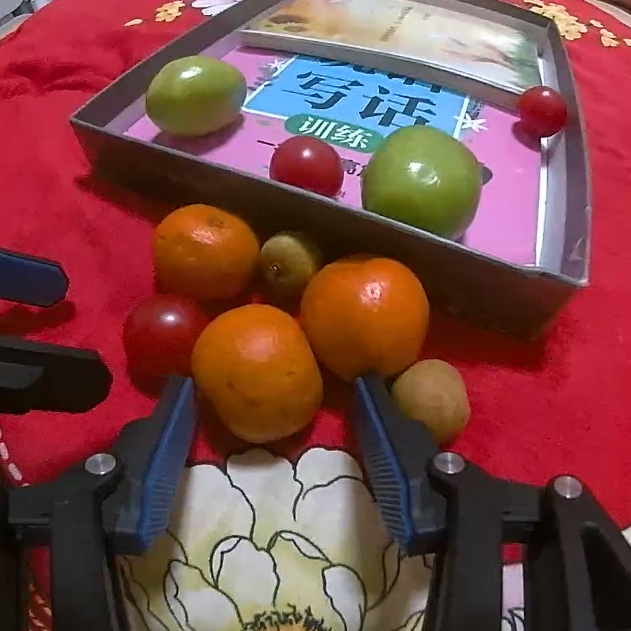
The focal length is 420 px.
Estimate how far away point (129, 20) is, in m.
0.315
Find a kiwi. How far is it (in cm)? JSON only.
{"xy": [429, 390], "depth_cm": 11.3}
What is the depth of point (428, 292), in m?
0.137
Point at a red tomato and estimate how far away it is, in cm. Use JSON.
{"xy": [163, 326], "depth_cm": 13.3}
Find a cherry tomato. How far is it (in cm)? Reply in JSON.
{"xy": [301, 161], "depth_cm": 15.1}
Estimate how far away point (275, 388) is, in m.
0.108
